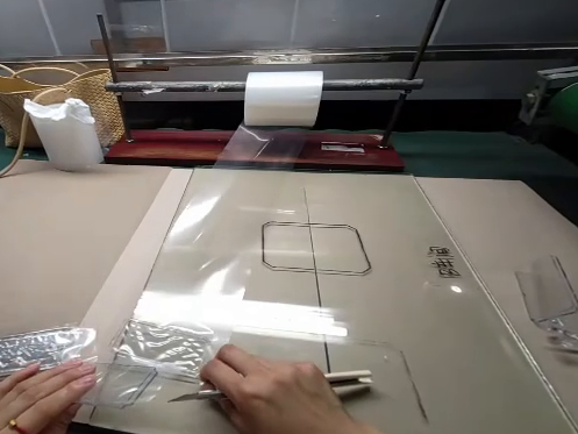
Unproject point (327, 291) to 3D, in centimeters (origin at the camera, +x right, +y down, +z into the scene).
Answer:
(3.5, 10.3, 42.0)

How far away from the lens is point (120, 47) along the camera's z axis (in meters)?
0.618

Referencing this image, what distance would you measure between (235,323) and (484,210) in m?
0.416

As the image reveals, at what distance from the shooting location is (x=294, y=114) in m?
0.590

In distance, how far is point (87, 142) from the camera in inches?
23.03

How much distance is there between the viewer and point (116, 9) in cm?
56.1

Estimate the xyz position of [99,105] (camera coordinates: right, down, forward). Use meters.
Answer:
(-0.339, -0.271, 0.601)

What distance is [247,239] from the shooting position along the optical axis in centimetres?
47.1

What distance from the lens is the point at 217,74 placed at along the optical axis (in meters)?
0.661

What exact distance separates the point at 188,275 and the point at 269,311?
0.326ft

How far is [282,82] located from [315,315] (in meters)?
0.433

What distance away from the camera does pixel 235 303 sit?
1.261 ft

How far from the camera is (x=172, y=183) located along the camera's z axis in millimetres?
566

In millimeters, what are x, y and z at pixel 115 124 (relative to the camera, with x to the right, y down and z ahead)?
(-318, -229, 624)

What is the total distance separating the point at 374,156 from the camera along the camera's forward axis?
0.684m
